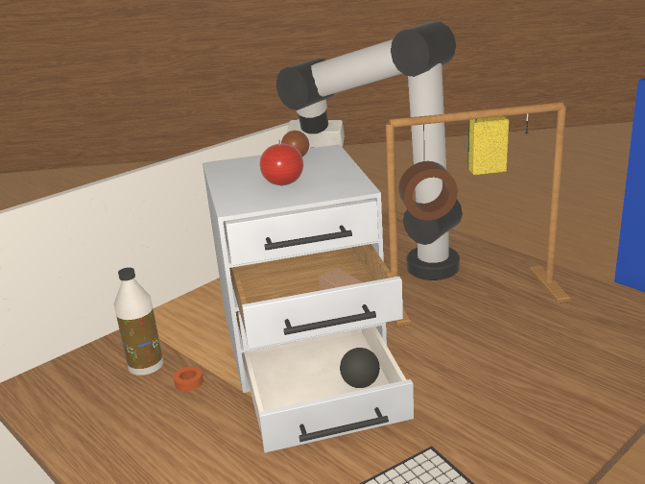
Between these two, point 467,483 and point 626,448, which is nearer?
point 467,483

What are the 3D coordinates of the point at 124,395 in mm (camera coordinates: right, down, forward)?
(-377, 292, 1429)

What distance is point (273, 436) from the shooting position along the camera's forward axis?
1.226 metres

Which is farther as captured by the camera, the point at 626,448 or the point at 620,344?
the point at 620,344

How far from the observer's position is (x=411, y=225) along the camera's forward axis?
171.9 cm

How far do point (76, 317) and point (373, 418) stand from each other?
0.975 m

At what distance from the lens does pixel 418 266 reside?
5.713ft

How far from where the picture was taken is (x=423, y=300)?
5.457ft

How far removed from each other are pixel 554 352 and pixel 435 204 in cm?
38.5

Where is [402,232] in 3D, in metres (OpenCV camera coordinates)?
(0.217, -0.025, 1.991)

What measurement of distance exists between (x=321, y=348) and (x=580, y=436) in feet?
1.741

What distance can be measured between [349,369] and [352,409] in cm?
10.6

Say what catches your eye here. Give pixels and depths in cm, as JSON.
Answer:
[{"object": "ball", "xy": [297, 141], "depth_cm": 145.5}, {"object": "sponge", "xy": [488, 145], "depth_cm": 150.7}]

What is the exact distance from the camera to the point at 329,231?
1.293 meters

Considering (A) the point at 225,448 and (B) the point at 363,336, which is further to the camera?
(B) the point at 363,336

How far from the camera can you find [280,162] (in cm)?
131.6

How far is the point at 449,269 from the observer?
1.734 metres

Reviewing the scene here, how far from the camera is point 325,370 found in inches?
56.32
